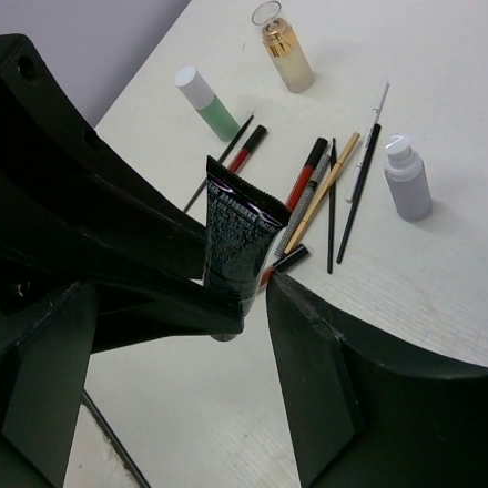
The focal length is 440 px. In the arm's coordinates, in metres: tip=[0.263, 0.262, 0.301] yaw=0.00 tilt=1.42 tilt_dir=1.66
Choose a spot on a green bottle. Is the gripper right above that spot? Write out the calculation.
Green bottle: pixel (206, 105)
Where the gripper would land: (180, 281)
Gap right in the image: about -0.103 m, after correcting for the viewing angle (in raw pixels, the point is right of the landing spot)
Gap up in the image: about 0.331 m
Image right, in the arm's axes = (cos(yaw), sin(yaw)) = (cos(0.00), sin(0.00)) = (1.000, 0.000)
Image up, in the arm's axes = (-sin(yaw), cos(yaw)) = (0.000, 1.000)
Move = gap right * image right + gap up * image up = -0.103 * (1.000, 0.000) + 0.331 * (0.000, 1.000) = (-0.103, 0.331) m
New position = tip + move = (0.263, 0.262) + (-0.103, 0.331) = (0.160, 0.593) m
Length of the move = sqrt((-0.103)^2 + 0.331^2) = 0.347 m
Lined up (within 0.02 m)? 0.347 >= 0.02, so no
